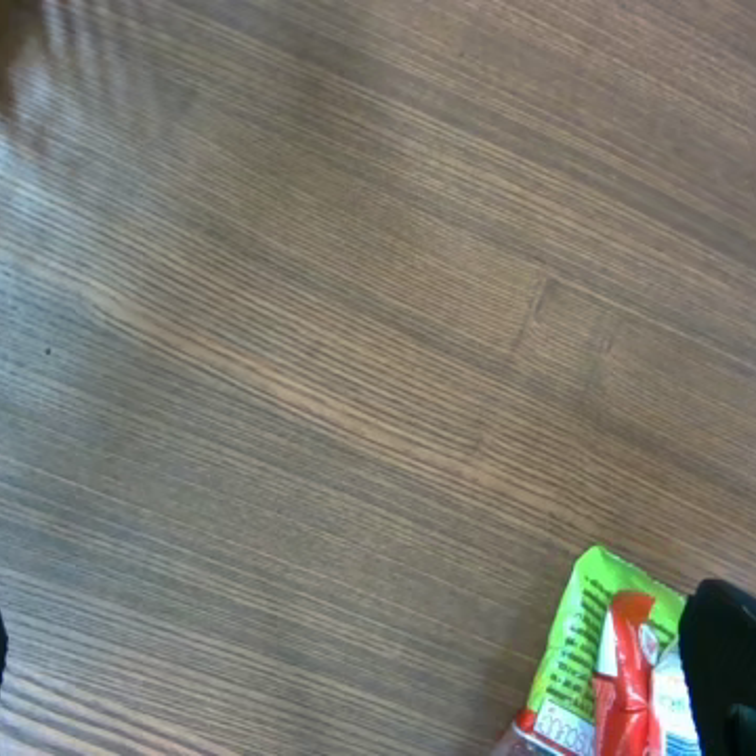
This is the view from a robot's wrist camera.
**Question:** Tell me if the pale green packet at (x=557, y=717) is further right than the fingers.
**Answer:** yes

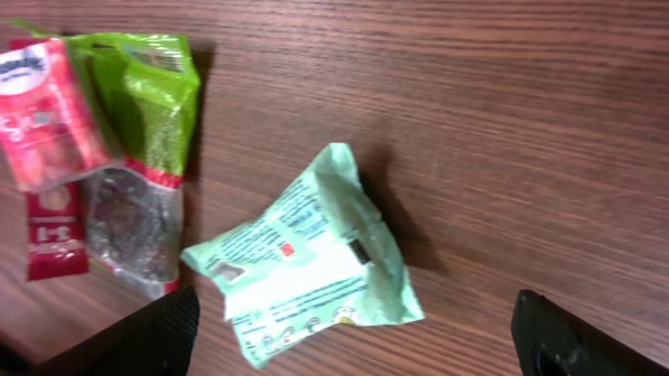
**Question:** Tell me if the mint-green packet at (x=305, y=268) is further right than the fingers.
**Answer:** no

